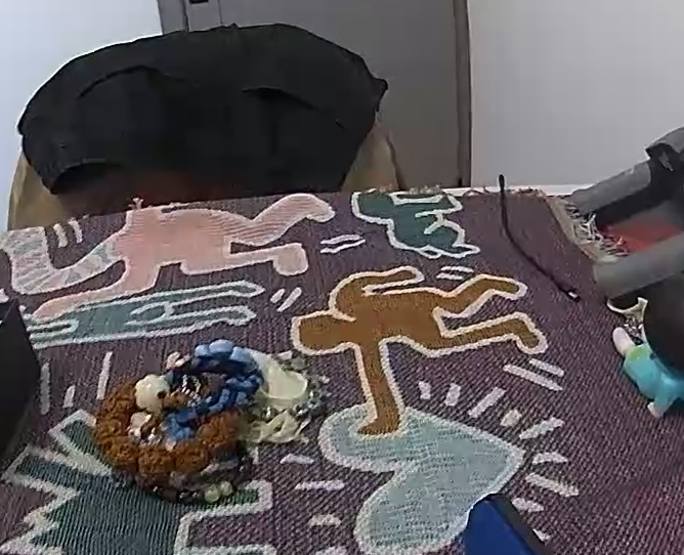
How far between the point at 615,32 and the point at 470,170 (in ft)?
3.118

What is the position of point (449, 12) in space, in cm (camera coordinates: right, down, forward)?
(35.2, -79.6, 178.1)

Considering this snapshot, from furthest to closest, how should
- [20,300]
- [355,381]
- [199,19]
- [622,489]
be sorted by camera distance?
[199,19] → [20,300] → [355,381] → [622,489]

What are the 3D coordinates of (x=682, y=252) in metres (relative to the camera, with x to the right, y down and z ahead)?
(0.248, -0.022, 0.407)

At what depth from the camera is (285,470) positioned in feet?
1.083

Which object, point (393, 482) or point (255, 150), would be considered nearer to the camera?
point (393, 482)

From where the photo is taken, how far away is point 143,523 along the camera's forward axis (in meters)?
0.294

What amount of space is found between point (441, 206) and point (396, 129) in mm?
1379

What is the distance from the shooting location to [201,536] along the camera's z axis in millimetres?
288

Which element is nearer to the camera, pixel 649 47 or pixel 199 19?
pixel 649 47

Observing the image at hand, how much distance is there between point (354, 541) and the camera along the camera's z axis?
0.286 m

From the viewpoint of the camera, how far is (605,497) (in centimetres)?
30.1

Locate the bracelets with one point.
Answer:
[200,418]

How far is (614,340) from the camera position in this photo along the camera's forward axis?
409 mm

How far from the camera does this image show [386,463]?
0.333 meters

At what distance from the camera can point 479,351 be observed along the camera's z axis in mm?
420

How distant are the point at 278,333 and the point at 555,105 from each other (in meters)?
1.179

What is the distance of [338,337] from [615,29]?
0.985 metres
